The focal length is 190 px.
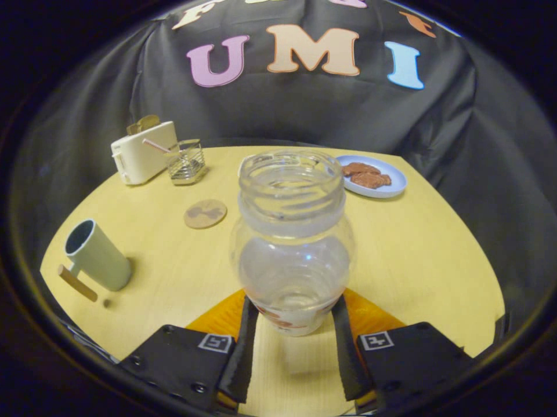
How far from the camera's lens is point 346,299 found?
110mm

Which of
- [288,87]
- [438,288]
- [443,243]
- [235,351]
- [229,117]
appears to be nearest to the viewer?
[235,351]

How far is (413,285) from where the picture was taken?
0.623ft

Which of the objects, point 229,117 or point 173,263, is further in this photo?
point 229,117

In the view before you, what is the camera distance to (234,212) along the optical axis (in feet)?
1.111

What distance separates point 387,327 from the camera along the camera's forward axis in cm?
7.0

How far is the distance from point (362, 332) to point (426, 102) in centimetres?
79.8

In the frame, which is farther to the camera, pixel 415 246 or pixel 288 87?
pixel 288 87

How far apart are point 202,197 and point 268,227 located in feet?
1.188

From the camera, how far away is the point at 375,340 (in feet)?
0.187

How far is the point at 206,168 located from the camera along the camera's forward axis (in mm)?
505

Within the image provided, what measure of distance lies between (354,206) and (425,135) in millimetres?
535

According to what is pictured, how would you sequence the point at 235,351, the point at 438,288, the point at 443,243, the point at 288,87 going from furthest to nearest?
the point at 288,87, the point at 443,243, the point at 438,288, the point at 235,351

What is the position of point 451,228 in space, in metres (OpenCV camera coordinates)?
(0.348, 0.043, 0.266)

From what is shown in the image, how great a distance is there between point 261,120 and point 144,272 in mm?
709

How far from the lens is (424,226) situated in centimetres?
27.8

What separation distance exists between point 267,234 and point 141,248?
12.86 inches

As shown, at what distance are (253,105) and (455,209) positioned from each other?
3.371 ft

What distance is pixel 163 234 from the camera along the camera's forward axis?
11.93 inches

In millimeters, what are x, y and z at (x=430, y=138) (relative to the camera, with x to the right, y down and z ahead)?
(558, -315, 499)

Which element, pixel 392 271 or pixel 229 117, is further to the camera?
pixel 229 117

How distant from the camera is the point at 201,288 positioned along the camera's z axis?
0.707ft

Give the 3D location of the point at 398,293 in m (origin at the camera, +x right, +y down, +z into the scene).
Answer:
(0.153, 0.126, 0.186)
